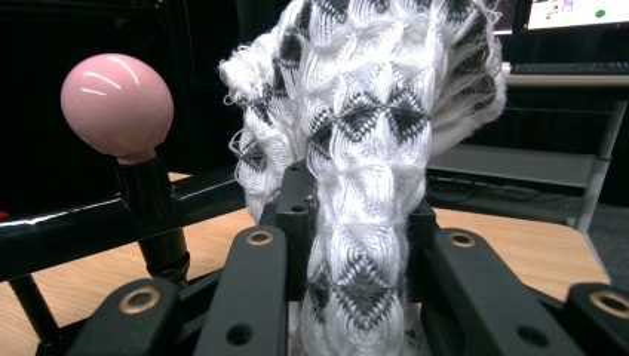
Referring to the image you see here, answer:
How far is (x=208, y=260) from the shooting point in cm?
43.9

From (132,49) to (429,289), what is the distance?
1567 mm

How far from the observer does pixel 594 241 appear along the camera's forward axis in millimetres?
1416

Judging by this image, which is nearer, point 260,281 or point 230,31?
point 260,281

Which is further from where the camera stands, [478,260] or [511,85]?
[511,85]

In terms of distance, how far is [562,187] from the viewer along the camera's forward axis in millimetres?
1500

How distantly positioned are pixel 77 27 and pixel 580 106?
6.380 ft

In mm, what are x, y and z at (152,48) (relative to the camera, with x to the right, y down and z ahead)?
(-688, -559, 1366)

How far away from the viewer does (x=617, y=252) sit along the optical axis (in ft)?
4.40

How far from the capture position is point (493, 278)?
62 mm

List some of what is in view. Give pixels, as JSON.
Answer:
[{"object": "cloth", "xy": [371, 149]}, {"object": "pink ball", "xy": [116, 97]}]

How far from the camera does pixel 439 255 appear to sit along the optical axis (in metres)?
0.07

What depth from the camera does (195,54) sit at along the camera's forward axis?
4.772 ft

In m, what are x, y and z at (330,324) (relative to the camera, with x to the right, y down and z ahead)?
(0.004, 0.031, 0.070)

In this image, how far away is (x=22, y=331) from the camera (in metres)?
0.34

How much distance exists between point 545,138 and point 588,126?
15.0 cm

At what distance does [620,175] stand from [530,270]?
1661 millimetres

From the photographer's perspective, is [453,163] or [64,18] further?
[453,163]
